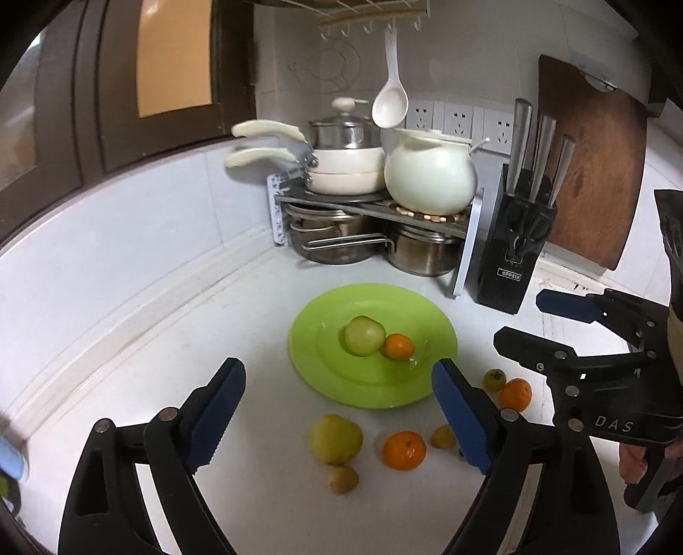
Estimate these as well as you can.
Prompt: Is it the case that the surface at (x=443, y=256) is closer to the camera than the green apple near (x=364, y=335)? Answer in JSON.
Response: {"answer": false}

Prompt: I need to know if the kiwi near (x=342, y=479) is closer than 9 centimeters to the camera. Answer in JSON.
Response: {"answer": false}

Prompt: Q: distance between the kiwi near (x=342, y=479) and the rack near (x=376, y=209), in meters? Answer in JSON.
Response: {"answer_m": 0.378}

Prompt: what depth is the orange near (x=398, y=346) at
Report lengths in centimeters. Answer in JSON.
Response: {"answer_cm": 30.0}

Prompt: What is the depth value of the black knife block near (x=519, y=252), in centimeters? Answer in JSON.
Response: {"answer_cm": 33.1}

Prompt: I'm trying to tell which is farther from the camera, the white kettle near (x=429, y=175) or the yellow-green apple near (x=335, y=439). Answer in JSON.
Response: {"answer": "white kettle"}

